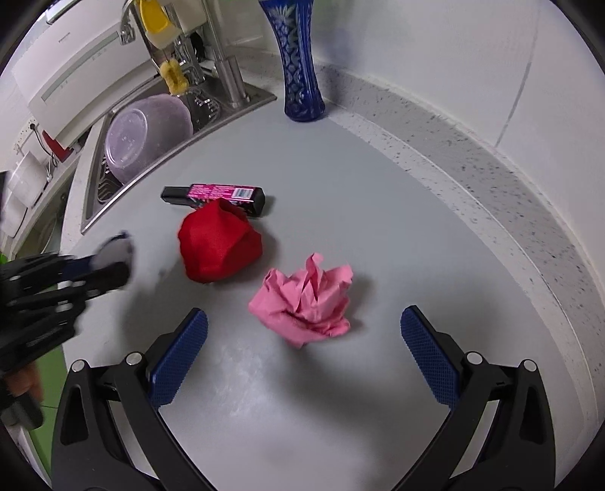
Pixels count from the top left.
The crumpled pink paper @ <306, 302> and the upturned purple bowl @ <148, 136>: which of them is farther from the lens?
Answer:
the upturned purple bowl
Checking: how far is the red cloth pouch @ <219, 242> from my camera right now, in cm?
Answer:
15.4cm
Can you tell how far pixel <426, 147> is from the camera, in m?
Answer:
0.215m
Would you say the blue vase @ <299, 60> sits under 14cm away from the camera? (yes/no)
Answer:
no
